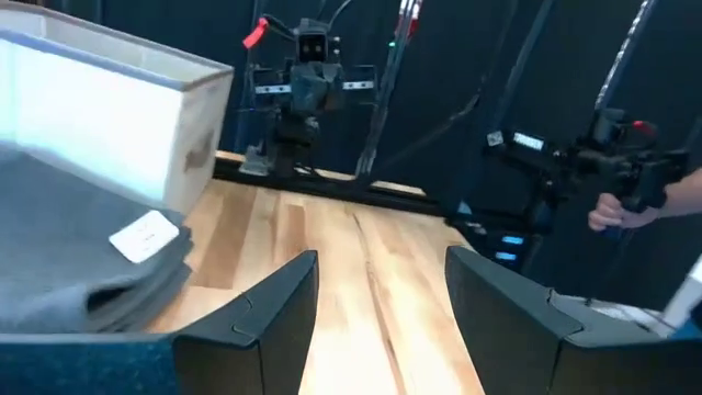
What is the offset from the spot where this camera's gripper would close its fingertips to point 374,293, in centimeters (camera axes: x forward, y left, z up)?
(35.0, -1.7, -10.0)

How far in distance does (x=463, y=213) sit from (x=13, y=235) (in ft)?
2.38

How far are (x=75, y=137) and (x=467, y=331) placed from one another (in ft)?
1.30

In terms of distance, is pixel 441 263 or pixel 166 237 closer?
pixel 166 237

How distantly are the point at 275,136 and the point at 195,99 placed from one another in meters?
0.24

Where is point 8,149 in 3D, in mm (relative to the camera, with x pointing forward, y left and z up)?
(332, 326, 48)

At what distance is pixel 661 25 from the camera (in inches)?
30.79

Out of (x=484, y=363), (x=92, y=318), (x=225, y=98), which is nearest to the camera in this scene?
(x=484, y=363)

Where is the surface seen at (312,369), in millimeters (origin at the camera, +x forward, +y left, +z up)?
(322, 38, -153)

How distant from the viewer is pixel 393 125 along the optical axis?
793 mm

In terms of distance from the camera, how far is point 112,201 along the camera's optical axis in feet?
1.14

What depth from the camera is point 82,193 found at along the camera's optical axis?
0.34 metres

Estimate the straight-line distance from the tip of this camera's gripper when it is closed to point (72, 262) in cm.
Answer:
28.4

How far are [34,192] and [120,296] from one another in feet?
0.48

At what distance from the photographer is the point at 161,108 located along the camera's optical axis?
1.121ft

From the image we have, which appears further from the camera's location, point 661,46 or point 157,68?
point 661,46

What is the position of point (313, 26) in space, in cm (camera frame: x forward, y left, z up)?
(48.5, 5.6, 23.9)

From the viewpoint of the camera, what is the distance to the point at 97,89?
324mm

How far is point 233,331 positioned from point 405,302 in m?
0.43

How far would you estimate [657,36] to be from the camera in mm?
789

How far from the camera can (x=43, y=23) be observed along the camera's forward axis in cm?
51.6

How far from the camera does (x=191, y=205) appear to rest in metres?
0.52

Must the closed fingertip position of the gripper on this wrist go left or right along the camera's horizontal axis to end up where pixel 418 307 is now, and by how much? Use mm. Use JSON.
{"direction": "right", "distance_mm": 73}

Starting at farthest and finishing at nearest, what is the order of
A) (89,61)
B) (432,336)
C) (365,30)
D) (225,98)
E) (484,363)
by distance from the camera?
(365,30), (225,98), (432,336), (89,61), (484,363)

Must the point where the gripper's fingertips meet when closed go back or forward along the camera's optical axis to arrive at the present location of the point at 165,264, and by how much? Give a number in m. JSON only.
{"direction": "forward", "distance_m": 0.221}

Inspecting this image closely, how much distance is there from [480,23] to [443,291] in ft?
1.85

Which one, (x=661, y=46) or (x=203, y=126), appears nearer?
(x=203, y=126)
